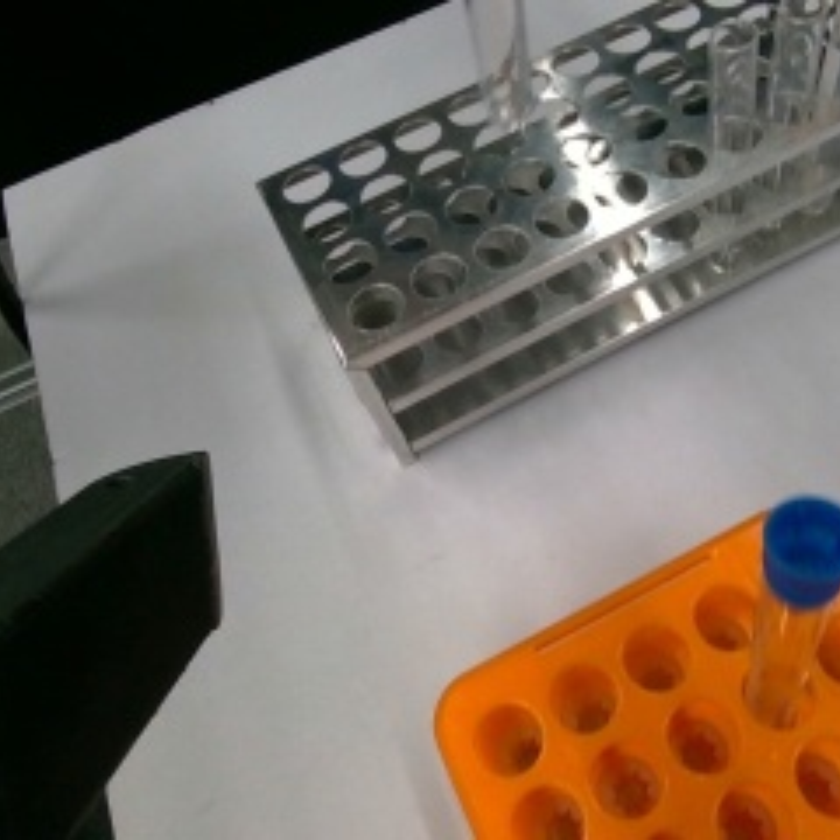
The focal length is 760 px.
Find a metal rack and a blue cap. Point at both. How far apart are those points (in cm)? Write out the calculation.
Metal rack: pixel (502, 253), depth ≈ 26.6 cm
Blue cap: pixel (810, 533), depth ≈ 13.3 cm
Gap across the image ≈ 9.5 cm
Depth gap = 26.6 − 13.3 = 13.3 cm
Straight-line distance = √(gap across the image² + depth gap²) = √(9.5² + 13.3²) = 16.3 cm
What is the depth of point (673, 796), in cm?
18.7
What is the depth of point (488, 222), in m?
0.26
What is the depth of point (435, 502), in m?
0.29
